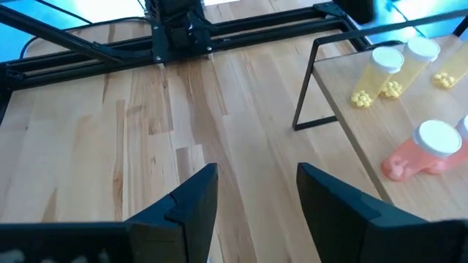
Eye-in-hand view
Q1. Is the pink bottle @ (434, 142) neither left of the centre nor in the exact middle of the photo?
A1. yes

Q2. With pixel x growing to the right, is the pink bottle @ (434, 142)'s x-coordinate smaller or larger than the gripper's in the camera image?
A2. larger

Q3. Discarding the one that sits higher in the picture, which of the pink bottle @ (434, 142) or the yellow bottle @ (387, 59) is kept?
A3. the pink bottle

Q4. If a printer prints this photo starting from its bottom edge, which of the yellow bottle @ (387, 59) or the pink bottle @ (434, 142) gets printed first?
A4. the pink bottle

